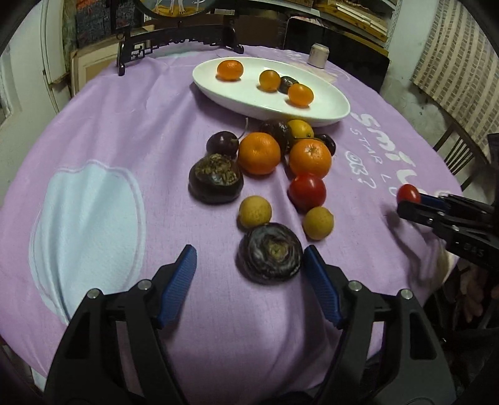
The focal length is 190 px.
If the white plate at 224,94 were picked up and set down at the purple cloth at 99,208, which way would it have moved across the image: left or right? left
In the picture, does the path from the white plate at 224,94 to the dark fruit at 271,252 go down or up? down
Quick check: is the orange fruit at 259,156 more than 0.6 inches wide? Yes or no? yes
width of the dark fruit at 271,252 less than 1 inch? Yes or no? no
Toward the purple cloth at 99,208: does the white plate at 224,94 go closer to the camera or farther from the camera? closer
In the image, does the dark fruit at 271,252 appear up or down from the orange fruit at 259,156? down
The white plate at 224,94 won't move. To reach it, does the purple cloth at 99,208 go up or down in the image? up
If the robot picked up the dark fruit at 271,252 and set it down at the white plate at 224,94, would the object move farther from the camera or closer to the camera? farther
